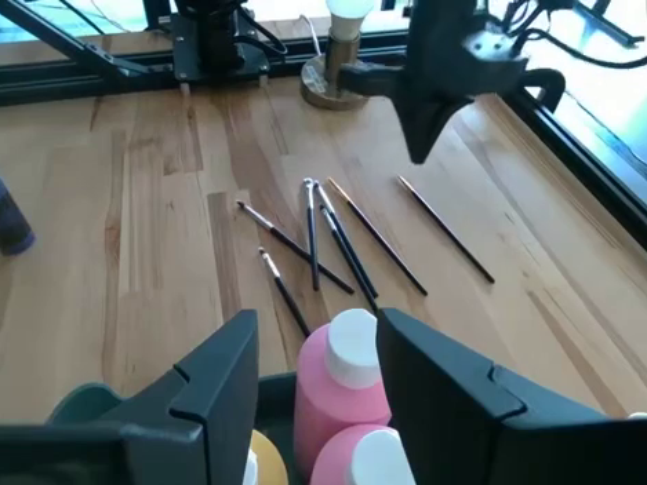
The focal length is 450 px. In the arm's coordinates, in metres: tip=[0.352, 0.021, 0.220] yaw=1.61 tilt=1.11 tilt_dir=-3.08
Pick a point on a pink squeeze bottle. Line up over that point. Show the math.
Pink squeeze bottle: pixel (344, 365)
Where the gripper would land: (319, 452)
Gap right in the picture ~ 0.010 m
Gap up in the picture ~ 0.024 m
Picture right, in the arm's axes = (cos(yaw), sin(yaw)) = (cos(1.61), sin(1.61)) = (-0.039, 0.999)
Picture up, in the arm's axes = (-sin(yaw), cos(yaw)) = (-0.999, -0.039)
Move = gap right * picture right + gap up * picture up = 0.010 * (-0.039, 0.999) + 0.024 * (-0.999, -0.039) = (-0.024, 0.009) m
Goal = tip + move = (0.352, 0.021) + (-0.024, 0.009) = (0.328, 0.030) m
Length of the move = sqrt((-0.024)**2 + 0.009**2) = 0.026 m
Lined up already (within 0.02 m)? 0.026 >= 0.02, so no
